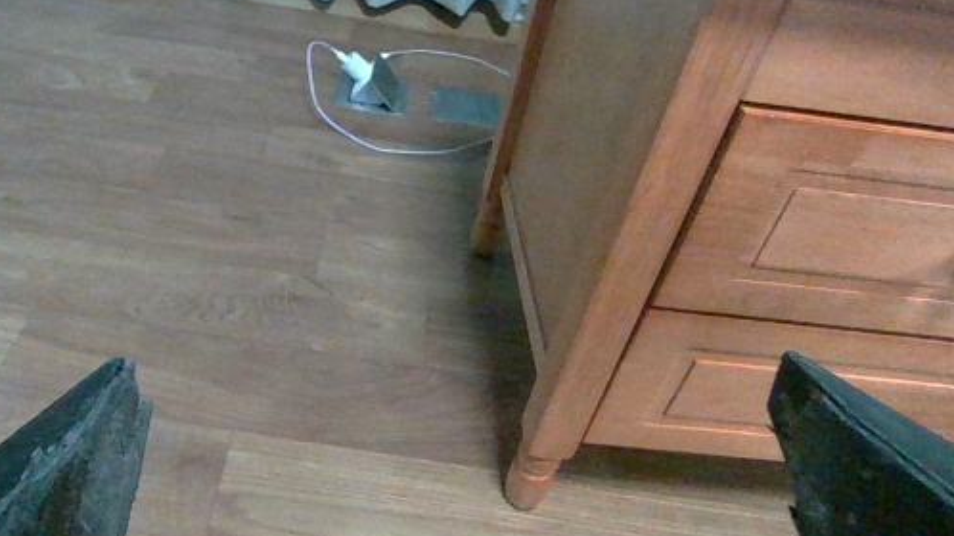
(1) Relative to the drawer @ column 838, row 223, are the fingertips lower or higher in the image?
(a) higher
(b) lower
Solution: (b)
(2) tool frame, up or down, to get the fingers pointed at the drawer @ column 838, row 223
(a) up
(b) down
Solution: (b)
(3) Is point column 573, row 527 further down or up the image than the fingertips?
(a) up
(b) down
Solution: (b)
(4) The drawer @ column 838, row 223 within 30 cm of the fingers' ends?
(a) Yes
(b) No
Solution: (b)
